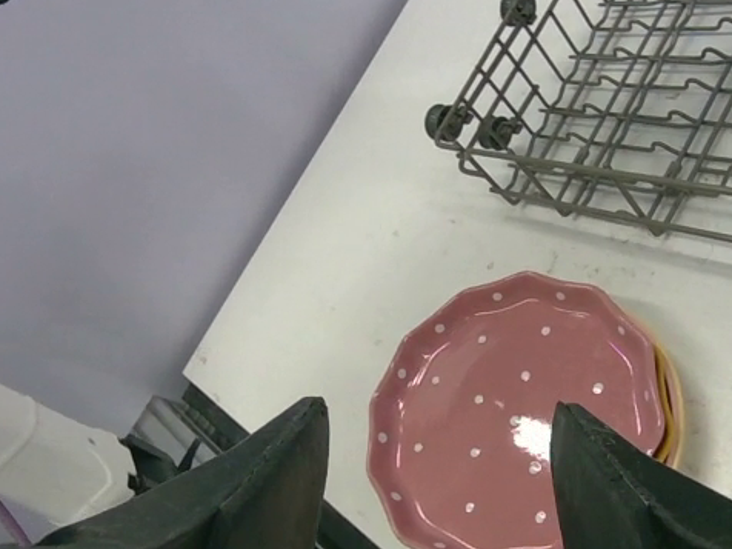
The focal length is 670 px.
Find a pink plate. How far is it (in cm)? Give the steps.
Pixel: (529, 345)
Endpoints: (410, 545), (606, 296)
Size in the image = sqrt((606 - 410)^2 + (545 - 296)^2) = 317 px
Physical size: about 19.5 cm
Distance = focal length * physical size / size in the image = 670 * 19.5 / 317 = 41.2 cm
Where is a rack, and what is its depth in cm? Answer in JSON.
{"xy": [715, 100], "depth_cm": 49.4}
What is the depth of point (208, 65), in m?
0.74
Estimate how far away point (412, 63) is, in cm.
77.9
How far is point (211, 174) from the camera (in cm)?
77.5
